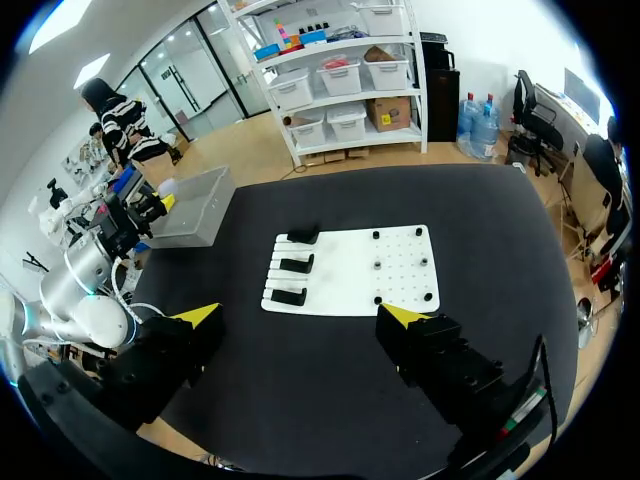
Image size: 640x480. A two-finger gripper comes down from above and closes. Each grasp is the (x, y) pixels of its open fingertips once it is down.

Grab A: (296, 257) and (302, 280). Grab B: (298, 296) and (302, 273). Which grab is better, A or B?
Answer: A

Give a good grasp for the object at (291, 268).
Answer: [[298, 279], [301, 258]]

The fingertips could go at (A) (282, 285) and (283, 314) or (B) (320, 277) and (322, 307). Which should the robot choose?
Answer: A

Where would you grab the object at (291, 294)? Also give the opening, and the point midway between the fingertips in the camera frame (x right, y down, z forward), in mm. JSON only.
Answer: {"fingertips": [[290, 312], [292, 288]], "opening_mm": 44, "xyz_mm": [-27, 111, 338]}

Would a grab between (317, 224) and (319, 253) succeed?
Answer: Yes

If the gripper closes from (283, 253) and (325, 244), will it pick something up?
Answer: No

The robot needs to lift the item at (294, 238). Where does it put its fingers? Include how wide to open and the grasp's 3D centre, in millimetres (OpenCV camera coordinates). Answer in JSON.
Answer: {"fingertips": [[285, 242], [327, 235]], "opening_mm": 81, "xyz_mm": [-3, 11, 400]}

